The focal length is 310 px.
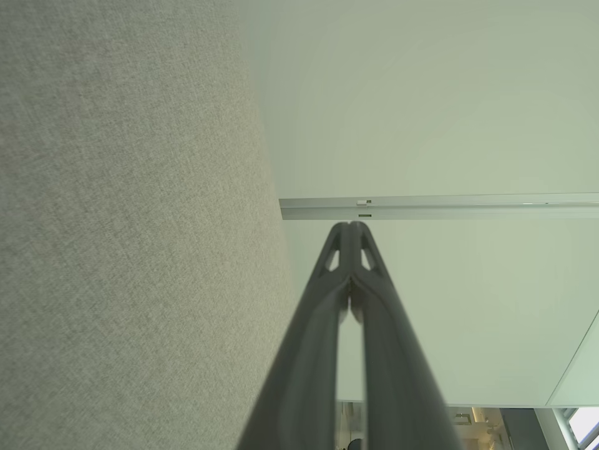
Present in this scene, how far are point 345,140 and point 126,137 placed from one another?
1.820 feet

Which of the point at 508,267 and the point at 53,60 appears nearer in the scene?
the point at 53,60

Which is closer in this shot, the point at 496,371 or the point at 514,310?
the point at 514,310

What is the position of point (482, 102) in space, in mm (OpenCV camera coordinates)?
(378, -254, 570)

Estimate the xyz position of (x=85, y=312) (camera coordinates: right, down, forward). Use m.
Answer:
(-0.106, 0.043, 0.163)

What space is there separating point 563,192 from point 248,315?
761 mm

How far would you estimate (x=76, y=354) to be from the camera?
159 millimetres

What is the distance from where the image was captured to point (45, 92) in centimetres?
14.1

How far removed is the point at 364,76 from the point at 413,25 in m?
0.128

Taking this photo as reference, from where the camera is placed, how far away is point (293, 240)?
0.866 m

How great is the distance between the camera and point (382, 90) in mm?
602

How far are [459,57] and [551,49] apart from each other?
0.579 feet

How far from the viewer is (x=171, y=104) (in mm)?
218

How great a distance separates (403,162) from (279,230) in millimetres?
382

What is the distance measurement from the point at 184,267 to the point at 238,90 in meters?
0.193

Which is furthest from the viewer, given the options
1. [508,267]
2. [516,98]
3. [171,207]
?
[508,267]

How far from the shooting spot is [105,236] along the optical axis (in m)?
0.172

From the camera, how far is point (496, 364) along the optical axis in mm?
977

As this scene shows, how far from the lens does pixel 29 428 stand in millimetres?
140

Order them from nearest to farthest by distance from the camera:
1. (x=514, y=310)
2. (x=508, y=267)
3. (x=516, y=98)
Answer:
(x=516, y=98)
(x=508, y=267)
(x=514, y=310)

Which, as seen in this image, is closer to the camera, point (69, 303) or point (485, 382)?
point (69, 303)

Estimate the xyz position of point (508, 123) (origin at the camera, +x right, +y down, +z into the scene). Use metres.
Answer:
(0.446, -0.218, 0.581)

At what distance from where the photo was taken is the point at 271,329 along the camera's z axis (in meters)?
0.396
